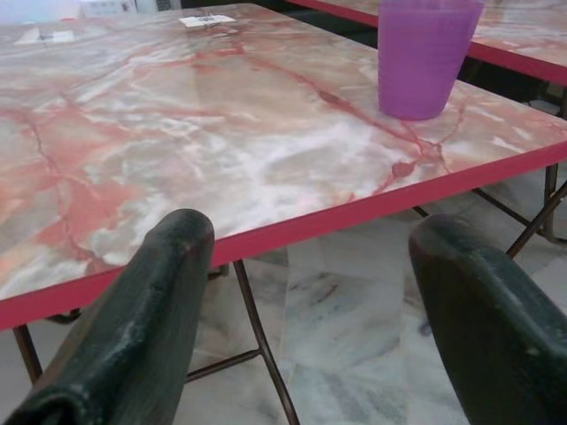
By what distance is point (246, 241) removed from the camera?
19.3cm

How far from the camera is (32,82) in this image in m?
0.418

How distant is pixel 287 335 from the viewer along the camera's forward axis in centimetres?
93.5

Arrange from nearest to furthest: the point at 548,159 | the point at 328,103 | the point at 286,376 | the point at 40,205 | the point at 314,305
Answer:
the point at 40,205, the point at 548,159, the point at 328,103, the point at 286,376, the point at 314,305

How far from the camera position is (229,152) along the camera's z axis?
25.8 centimetres

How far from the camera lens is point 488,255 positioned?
2.90 inches

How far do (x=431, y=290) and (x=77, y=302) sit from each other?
0.543 ft

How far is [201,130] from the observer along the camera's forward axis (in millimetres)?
290

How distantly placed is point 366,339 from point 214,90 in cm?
76.4

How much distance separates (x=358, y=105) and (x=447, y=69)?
3.17 inches

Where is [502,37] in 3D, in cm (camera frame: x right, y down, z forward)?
(28.2, -22.7, 47.0)

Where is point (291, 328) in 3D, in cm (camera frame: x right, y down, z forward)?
(0.6, 31.9, 95.2)

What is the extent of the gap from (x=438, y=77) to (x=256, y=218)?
0.180 m

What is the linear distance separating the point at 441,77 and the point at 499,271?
0.238m

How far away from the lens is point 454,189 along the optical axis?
0.236 m

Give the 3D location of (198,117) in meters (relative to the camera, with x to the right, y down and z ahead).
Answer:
(-0.080, -0.081, 0.312)

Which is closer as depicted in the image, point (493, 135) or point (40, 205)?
point (40, 205)

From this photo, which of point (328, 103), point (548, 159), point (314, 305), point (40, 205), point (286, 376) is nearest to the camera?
point (40, 205)

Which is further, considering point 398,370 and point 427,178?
point 398,370

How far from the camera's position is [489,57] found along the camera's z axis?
43.5 cm

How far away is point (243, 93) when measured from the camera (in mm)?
358

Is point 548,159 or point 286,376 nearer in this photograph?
point 548,159

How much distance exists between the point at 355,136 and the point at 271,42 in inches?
13.10
